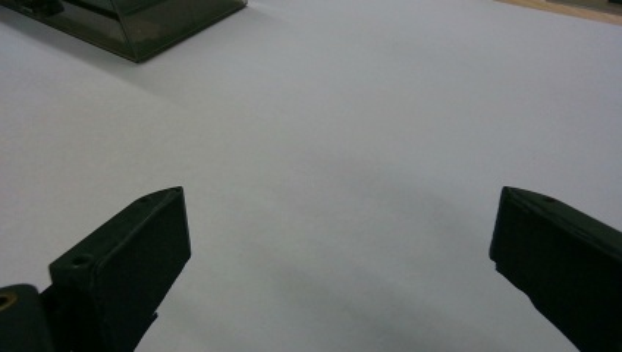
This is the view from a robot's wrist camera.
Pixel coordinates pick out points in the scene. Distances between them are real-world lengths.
Operator: Judging from the image, how far is the spot at pixel column 301, row 88 from the spot at pixel column 515, row 207? Tell me briefly.
Robot: 17.1 centimetres or so.
Operator: Say the depth of the spot at pixel column 364, row 66. Answer in a sentence.
Robot: The spot at pixel column 364, row 66 sits about 24.4 centimetres away.
Operator: What distance separates the spot at pixel column 512, row 313 from the camera? Tell me briefly.
Robot: Close to 12.5 centimetres.
Operator: Say whether the spot at pixel column 280, row 283 is located less than 25 centimetres from the camera that shot this.
Robot: Yep
Operator: Find the distance between the spot at pixel column 97, row 27 and the camera. Answer in a sentence.
Robot: The spot at pixel column 97, row 27 sits about 23.8 centimetres away.
